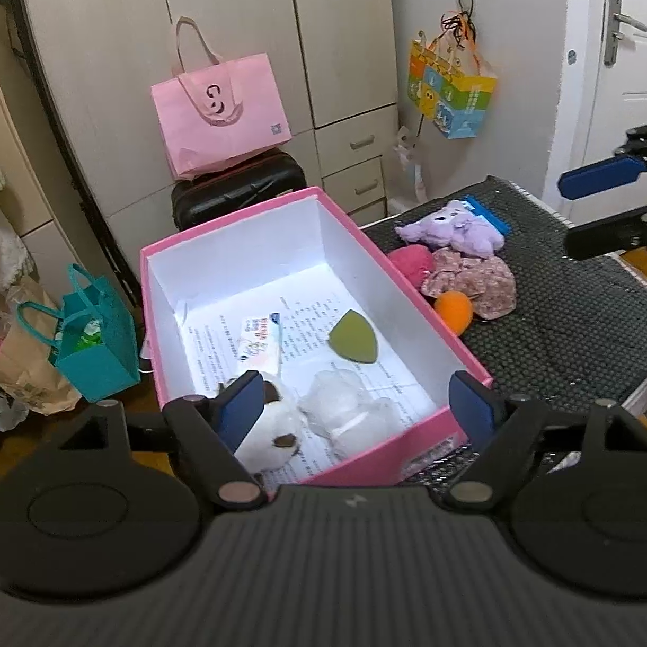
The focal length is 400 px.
Put a dot at the midpoint of the white door seen at <639, 91> and the panda plush seen at <274, 430>: is the panda plush seen at <274, 430> to the dot's left or right?

Left.

If the arm must grab whichever item is horizontally nearer the right edge of the image, which does it take, the pink ball seen at <414, 263> or the panda plush seen at <274, 430>?

The pink ball.

If y increases upward from the bottom of the image, is the y of the purple plush seen at <459, 226> minus the y of the white door seen at <639, 91> positive or negative?

Negative.

Would the pink ball seen at <414, 263> lead if the pink ball seen at <414, 263> and the white door seen at <639, 91> got reeled in toward the camera together?

Yes.

Would shoving the orange ball seen at <454, 311> rightward bring it closer to the middle of the picture?

No.

If the robot must leave behind whichever item appears nearer the bottom of the photo, which of the white door seen at <639, 91> or the purple plush seen at <459, 226> does it take?

The white door.

